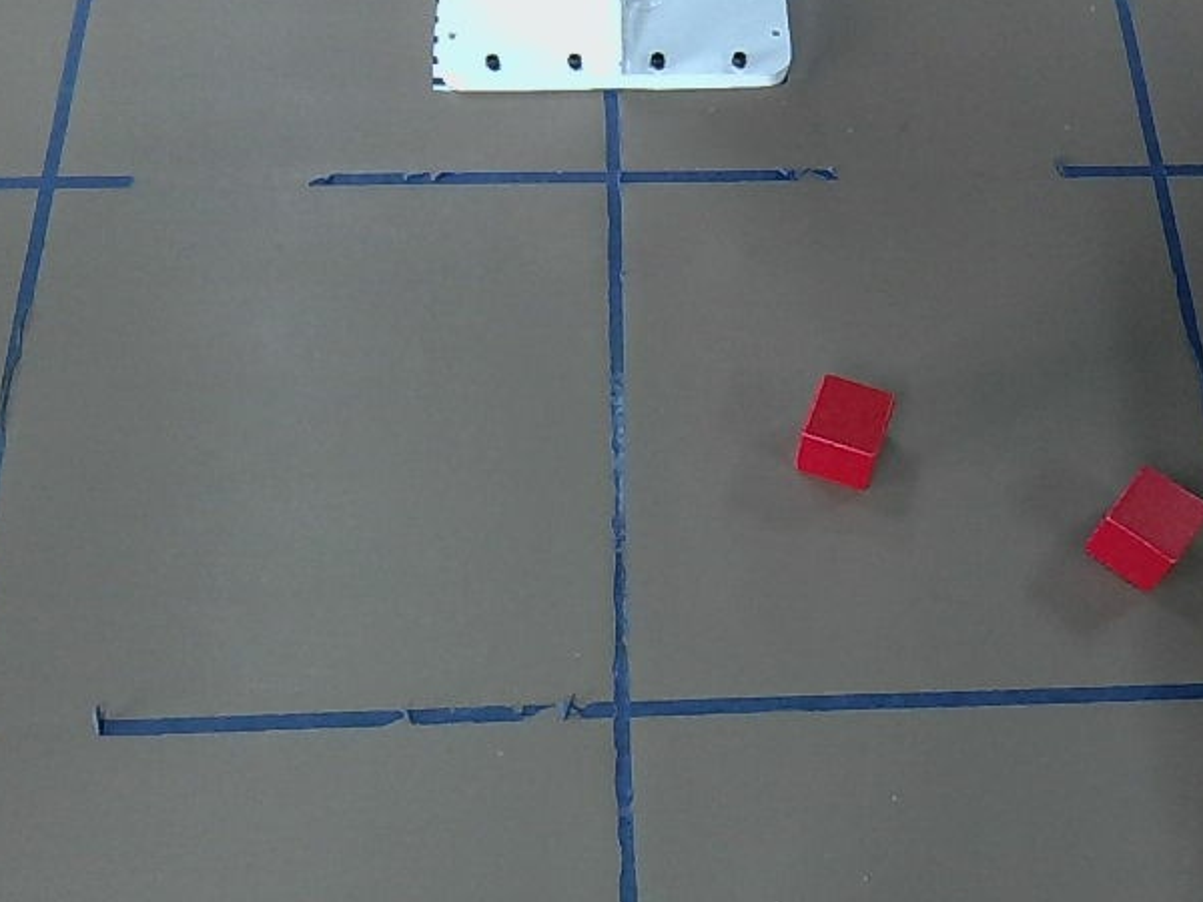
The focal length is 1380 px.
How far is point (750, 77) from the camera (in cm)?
102.9
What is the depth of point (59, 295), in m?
0.93
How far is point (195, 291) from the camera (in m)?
0.94
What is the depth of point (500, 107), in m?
1.02
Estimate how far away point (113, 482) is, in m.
0.88
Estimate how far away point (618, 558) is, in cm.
87.6
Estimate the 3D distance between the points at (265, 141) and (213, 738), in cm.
44.7
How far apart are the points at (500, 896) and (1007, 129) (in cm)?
66.0
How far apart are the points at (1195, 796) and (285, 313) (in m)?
0.66
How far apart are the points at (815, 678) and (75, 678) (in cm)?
44.4
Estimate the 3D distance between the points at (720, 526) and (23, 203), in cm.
54.2
